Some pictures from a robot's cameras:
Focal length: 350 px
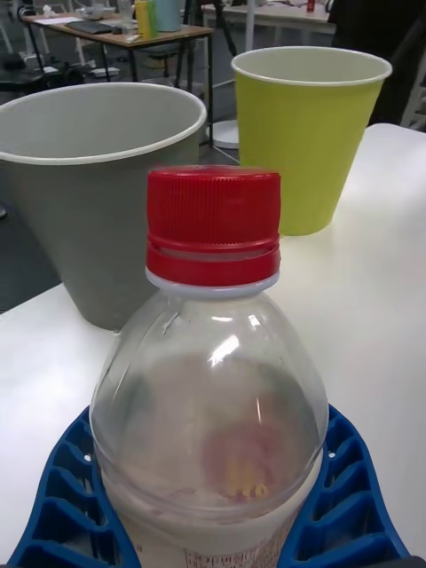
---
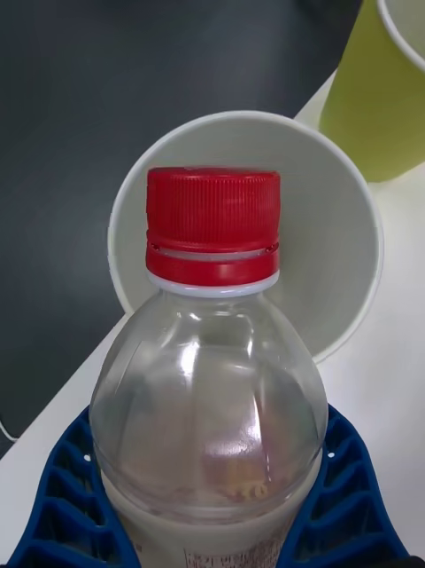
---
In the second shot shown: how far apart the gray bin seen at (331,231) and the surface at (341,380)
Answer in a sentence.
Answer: Measured in 3D, the distance from the gray bin seen at (331,231) to the surface at (341,380) is 248 millimetres.
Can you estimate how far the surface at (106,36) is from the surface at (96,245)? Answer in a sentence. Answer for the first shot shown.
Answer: The surface at (96,245) and the surface at (106,36) sit about 2362 millimetres from each other.
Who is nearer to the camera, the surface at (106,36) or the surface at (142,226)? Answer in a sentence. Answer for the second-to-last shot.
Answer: Between the surface at (106,36) and the surface at (142,226), the lens is nearest to the surface at (142,226).
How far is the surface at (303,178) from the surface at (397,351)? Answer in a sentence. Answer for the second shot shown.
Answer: The distance from the surface at (303,178) to the surface at (397,351) is 307 millimetres.
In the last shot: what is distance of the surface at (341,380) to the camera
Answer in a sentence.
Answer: The range from the camera to the surface at (341,380) is 475 millimetres.
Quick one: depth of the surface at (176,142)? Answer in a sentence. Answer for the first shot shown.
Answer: The surface at (176,142) has a depth from the camera of 281 millimetres.
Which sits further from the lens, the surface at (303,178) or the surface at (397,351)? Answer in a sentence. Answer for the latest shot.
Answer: Between the surface at (397,351) and the surface at (303,178), the greater distance from the camera belongs to the surface at (397,351).
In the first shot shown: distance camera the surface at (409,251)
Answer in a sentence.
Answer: The surface at (409,251) lies at roughly 537 millimetres from the camera.
